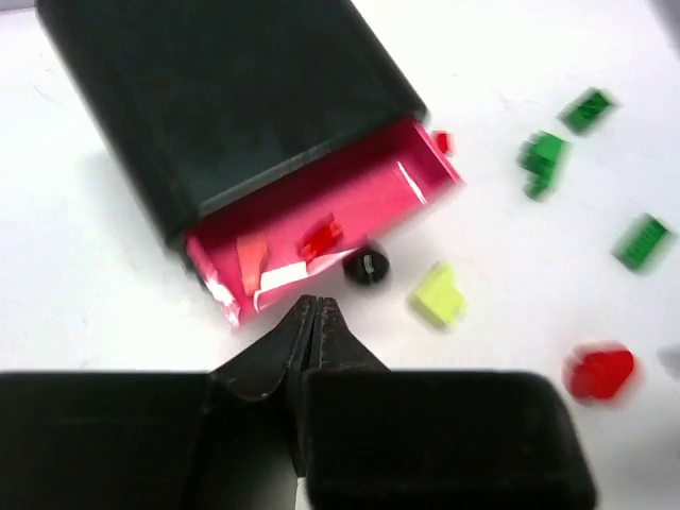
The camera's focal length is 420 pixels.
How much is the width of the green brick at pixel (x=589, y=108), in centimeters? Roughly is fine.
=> 6 centimeters
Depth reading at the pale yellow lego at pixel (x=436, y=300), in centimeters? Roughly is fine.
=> 39 centimeters
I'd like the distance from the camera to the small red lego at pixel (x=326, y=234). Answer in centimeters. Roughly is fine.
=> 27 centimeters
